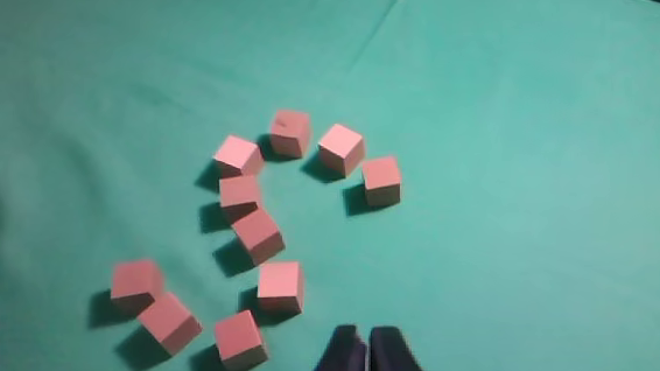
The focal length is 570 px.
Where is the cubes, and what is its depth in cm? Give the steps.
Position in the image: (259, 233)
Edges: (247, 215), (272, 256)
Apparent span = √((272 − 247)² + (256 − 215)²) = 48 px
Real span ≈ 4.1 cm
Depth = focal length × real span ÷ apparent span = 570 × 4.1 ÷ 48 = 48.7 cm
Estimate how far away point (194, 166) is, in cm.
55.6
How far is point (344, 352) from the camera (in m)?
0.10
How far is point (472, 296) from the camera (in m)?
0.46
